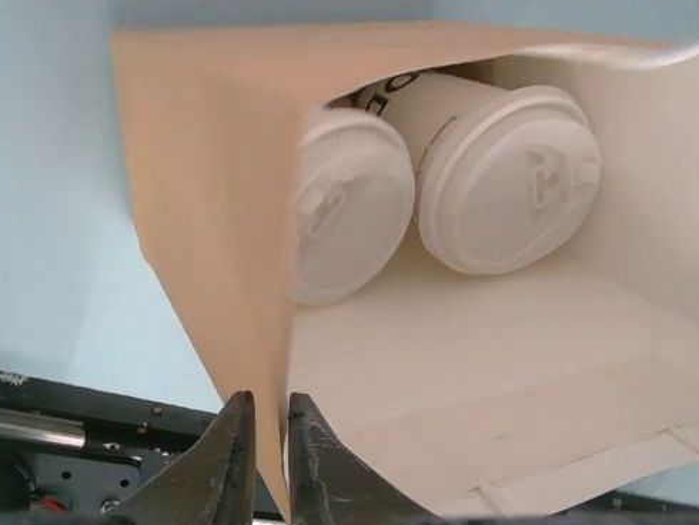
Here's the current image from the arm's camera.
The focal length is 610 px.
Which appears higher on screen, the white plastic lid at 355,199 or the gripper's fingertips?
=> In the photo, the white plastic lid at 355,199 appears higher than the gripper's fingertips.
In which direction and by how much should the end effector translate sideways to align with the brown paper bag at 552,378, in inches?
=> About 4.7 inches right.
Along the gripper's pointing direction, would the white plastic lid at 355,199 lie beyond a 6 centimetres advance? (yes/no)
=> yes
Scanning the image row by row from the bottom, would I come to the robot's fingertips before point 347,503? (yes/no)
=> No.
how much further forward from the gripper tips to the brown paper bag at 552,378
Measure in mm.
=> Still 67 millimetres.
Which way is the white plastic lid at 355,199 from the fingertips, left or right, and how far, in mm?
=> Estimate: 35 millimetres right.
